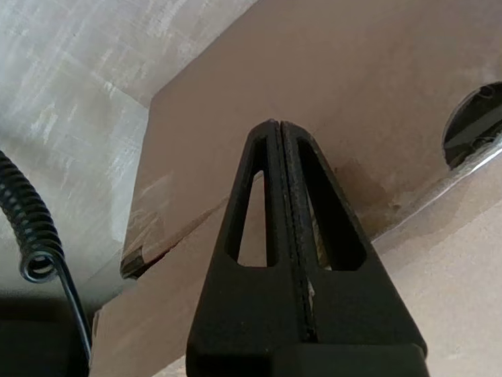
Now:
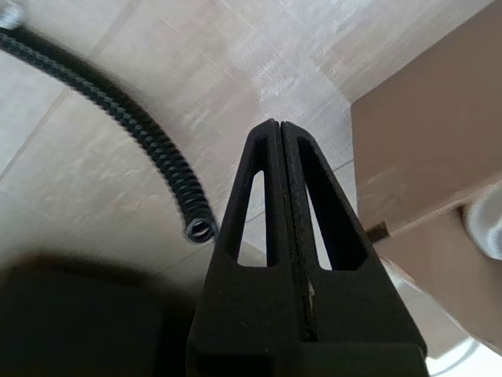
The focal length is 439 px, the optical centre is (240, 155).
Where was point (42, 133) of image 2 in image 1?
out of view
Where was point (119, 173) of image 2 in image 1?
out of view
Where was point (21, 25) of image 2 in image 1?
out of view
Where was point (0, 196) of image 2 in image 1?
out of view
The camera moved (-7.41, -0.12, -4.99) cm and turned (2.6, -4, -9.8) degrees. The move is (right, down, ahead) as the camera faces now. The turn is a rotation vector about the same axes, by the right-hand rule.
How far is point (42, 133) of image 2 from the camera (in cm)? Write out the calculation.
Same point in image 1: out of view, so can't triangulate
Estimated depth ≈ 38.6 cm
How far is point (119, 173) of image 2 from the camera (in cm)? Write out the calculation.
Same point in image 1: out of view, so can't triangulate
Estimated depth ≈ 40.5 cm
